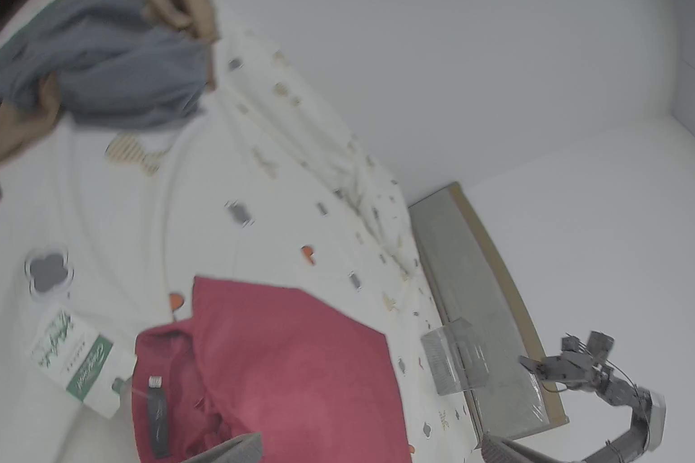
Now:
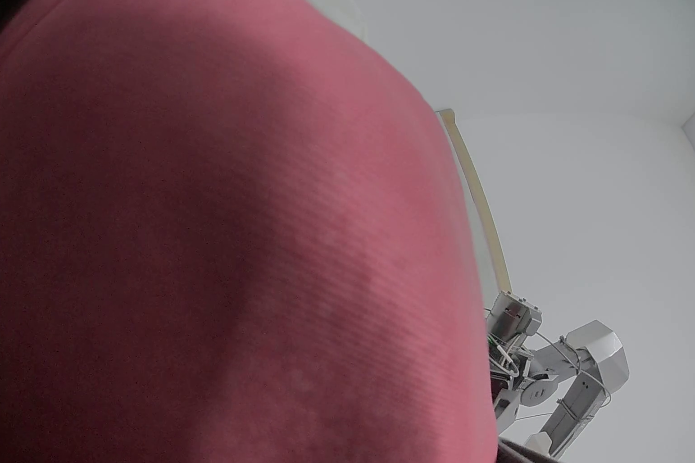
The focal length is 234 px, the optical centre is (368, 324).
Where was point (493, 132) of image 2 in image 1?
[497, 194]
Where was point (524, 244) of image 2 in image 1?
[544, 291]
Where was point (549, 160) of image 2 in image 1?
[553, 204]
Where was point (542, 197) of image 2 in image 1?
[554, 241]
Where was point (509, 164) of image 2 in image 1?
[517, 219]
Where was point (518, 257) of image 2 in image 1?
[540, 304]
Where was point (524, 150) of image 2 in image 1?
[528, 202]
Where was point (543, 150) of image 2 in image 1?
[545, 196]
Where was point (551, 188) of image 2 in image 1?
[560, 231]
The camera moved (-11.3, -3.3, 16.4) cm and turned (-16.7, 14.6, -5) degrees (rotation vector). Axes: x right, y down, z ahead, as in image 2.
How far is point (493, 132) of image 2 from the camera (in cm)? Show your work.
Match in image 1: (497, 194)
Lens distortion: too large to triangulate
Depth by eye ≈ 102.7 cm
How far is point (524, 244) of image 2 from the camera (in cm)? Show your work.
Match in image 1: (544, 291)
Lens distortion: too large to triangulate
Depth by eye ≈ 102.6 cm
